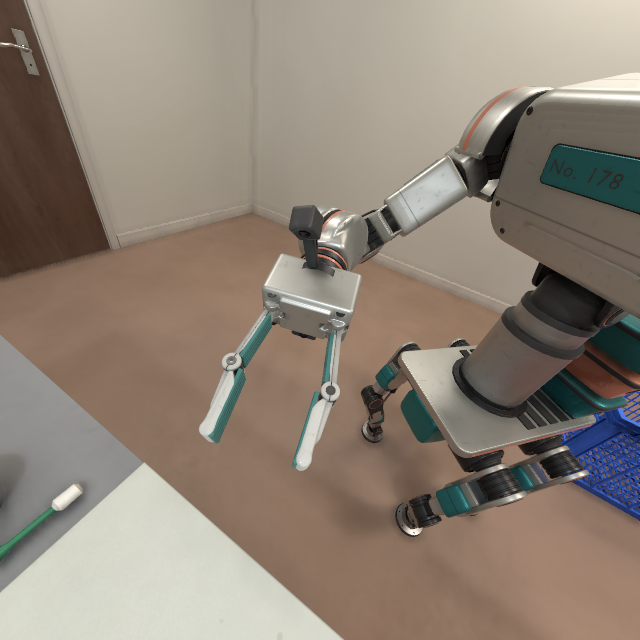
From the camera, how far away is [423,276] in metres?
2.368

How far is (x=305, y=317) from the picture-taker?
0.271m

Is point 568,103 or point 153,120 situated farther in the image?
point 153,120

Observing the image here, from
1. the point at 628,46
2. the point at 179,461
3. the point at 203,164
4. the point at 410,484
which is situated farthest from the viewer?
the point at 203,164

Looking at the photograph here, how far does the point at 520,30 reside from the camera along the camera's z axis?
4.765 feet

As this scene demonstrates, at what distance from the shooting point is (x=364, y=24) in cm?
175.3

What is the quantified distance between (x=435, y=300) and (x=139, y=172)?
7.969ft

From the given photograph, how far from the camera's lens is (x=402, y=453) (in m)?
1.111

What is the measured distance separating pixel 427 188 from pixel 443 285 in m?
1.936

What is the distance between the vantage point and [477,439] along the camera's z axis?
0.589m

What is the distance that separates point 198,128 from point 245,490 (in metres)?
2.494

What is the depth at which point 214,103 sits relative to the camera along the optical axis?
6.788 feet

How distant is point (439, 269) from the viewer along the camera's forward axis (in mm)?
2284

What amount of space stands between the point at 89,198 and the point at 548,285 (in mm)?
2343

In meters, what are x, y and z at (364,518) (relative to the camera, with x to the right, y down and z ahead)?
(0.155, 0.693, 0.907)

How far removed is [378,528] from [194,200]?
8.566 ft

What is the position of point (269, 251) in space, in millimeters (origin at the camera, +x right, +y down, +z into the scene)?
(-449, -609, 2310)

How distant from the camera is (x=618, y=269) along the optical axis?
38.2 cm

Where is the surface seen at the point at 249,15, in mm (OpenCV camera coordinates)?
(-544, -2350, 2003)

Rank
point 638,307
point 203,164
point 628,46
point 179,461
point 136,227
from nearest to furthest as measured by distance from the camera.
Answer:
point 638,307
point 179,461
point 628,46
point 136,227
point 203,164

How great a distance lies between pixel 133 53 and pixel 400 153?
1809mm

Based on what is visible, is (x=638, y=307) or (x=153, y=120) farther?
(x=153, y=120)

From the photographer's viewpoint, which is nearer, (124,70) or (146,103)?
(124,70)
